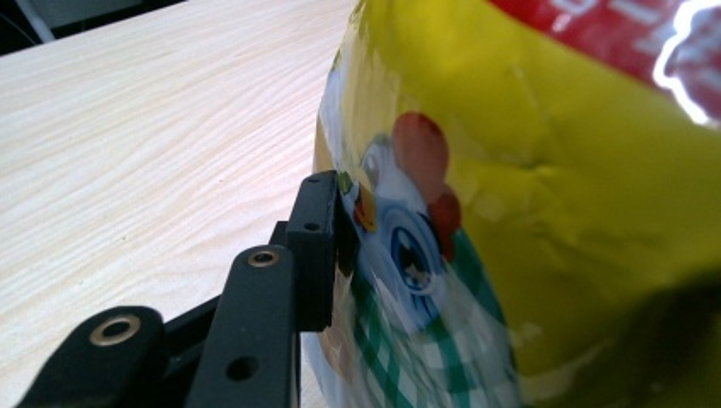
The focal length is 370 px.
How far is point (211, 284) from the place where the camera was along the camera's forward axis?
188mm

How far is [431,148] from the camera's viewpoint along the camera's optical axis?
2.42 inches

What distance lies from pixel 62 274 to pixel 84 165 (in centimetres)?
9.1

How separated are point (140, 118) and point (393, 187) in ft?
0.941

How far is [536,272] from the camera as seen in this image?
50 millimetres

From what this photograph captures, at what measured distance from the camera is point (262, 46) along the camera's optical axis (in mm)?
366

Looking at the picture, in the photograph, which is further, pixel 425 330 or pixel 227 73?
pixel 227 73

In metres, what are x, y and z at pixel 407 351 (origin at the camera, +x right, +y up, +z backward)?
(0.010, -0.030, -0.076)

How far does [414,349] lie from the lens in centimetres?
7.4

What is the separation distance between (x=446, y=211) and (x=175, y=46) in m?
0.399

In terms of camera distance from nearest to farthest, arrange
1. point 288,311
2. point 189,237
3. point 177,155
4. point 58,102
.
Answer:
point 288,311, point 189,237, point 177,155, point 58,102

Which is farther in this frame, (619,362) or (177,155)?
(177,155)

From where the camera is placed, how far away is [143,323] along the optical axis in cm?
6.1

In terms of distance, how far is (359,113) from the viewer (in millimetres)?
80

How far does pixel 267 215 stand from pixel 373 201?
0.152 metres

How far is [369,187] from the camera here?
0.079 metres

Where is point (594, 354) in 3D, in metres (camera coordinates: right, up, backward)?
(0.030, -0.019, -0.046)

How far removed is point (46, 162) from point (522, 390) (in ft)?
1.039

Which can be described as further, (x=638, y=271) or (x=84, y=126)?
(x=84, y=126)

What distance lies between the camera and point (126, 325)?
0.062 m

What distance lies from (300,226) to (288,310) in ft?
0.078

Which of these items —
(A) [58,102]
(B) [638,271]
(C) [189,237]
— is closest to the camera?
(B) [638,271]

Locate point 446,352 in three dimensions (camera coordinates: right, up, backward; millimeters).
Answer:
(15, -27, -66)
